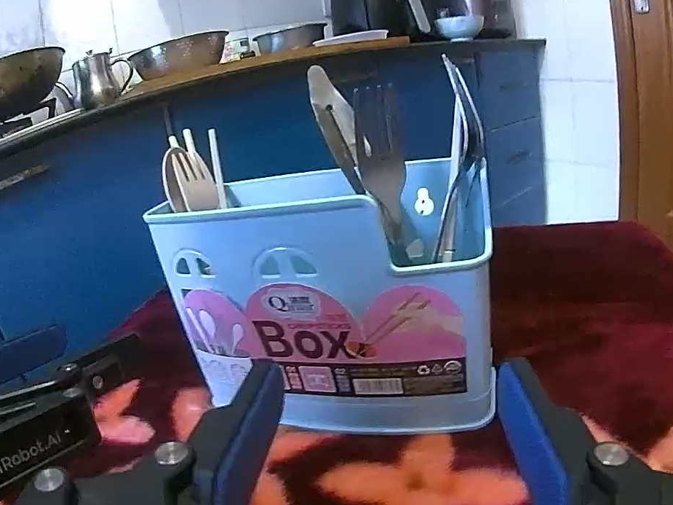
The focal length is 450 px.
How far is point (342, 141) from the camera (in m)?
0.243
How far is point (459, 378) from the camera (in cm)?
23.0
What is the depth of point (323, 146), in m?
0.859
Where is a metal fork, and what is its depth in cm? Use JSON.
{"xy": [377, 114], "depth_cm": 20.6}
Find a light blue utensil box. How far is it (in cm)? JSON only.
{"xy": [292, 278], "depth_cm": 21.7}
